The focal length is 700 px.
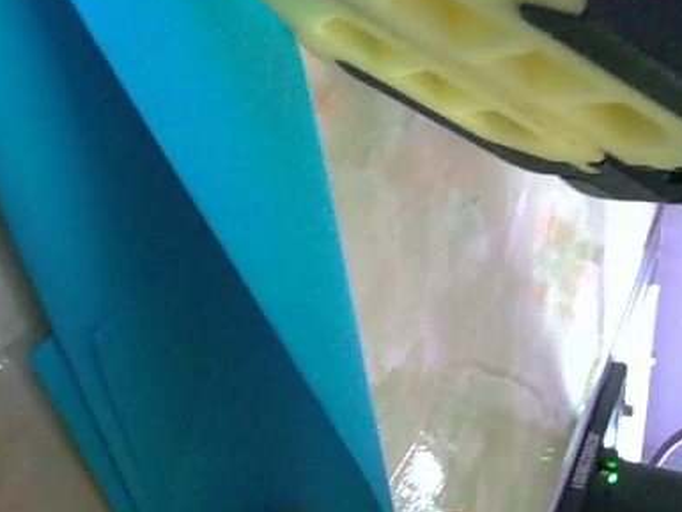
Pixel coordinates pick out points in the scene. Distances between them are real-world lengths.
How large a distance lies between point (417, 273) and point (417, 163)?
0.89 inches

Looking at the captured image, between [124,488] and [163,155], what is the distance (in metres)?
0.037

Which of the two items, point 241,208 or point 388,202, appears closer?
point 241,208

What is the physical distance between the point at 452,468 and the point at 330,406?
107 mm

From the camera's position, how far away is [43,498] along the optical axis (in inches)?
2.72

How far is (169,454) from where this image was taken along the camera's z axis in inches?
3.17

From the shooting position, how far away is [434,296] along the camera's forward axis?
0.153m

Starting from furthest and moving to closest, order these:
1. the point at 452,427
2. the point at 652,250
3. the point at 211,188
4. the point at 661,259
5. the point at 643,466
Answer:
the point at 661,259 > the point at 652,250 > the point at 643,466 > the point at 452,427 > the point at 211,188

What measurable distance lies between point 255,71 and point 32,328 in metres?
0.037

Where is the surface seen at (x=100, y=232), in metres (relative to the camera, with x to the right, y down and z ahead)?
(-0.024, -0.002, 0.069)

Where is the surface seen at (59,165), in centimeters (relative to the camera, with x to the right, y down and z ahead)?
(-2.6, -0.8, 6.5)

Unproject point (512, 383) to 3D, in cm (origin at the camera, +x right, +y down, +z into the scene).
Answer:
(5.6, 4.2, 22.4)

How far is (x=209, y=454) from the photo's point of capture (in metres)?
0.084

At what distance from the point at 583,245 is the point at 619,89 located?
9.67 inches

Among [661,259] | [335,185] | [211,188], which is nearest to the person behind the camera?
[211,188]

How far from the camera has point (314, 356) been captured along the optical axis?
8.4 cm

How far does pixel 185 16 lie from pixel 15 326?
0.034 metres

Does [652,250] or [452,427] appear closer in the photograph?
[452,427]

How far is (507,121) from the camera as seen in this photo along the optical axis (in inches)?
3.68

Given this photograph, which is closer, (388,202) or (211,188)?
(211,188)

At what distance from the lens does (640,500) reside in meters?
0.338

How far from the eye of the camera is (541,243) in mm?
233

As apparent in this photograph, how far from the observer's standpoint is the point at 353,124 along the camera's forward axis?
0.373ft
